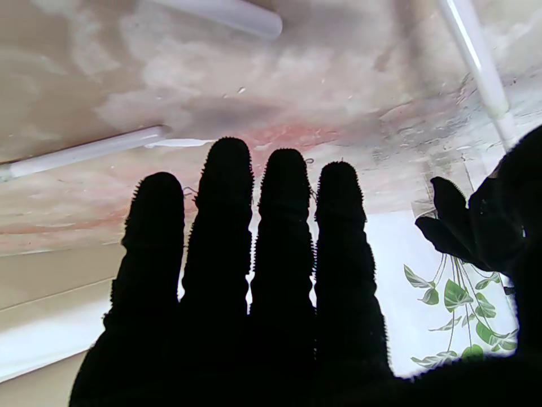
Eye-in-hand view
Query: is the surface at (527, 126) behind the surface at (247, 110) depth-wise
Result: yes
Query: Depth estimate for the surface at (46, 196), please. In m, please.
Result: 0.235 metres
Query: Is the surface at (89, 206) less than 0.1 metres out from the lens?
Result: no
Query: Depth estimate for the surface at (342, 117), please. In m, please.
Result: 0.192 metres
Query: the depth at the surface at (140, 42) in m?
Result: 0.107 metres
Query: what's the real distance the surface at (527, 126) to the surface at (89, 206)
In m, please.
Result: 0.400 metres
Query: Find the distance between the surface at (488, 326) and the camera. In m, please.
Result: 0.742 metres
